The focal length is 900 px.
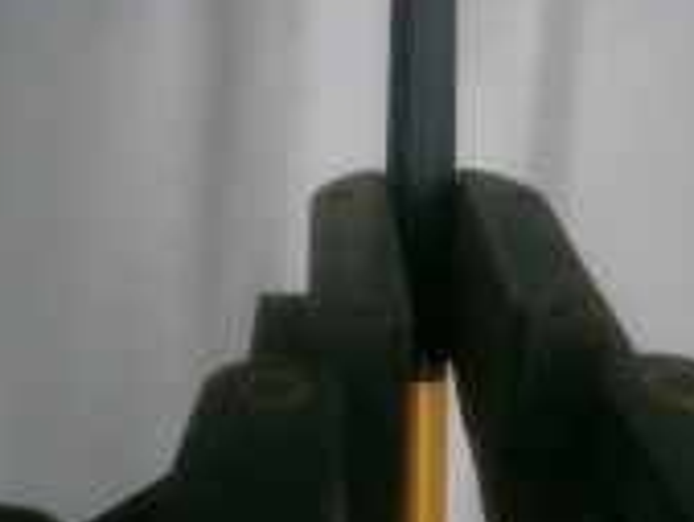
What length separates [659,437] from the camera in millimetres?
65

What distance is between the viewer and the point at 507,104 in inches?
6.85

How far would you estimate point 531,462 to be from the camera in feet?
0.258

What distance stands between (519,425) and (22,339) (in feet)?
0.388

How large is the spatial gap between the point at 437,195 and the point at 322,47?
3.24 inches

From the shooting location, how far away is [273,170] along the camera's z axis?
0.560 feet

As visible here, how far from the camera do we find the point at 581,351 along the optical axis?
7.5 centimetres

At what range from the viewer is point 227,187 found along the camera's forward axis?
170 millimetres

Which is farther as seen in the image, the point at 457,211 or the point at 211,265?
the point at 211,265

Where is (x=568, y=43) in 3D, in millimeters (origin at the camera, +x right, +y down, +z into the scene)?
(44, -43, 174)

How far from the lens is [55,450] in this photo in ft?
0.561

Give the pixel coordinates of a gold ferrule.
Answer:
[412,495]

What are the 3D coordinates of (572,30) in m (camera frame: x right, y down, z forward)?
(0.045, -0.046, 0.174)

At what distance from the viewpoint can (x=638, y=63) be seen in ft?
0.578

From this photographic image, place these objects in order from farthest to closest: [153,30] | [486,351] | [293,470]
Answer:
[153,30] > [486,351] > [293,470]

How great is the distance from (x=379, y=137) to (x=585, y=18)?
0.048 m

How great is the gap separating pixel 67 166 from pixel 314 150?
0.153 feet

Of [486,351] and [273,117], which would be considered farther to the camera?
[273,117]
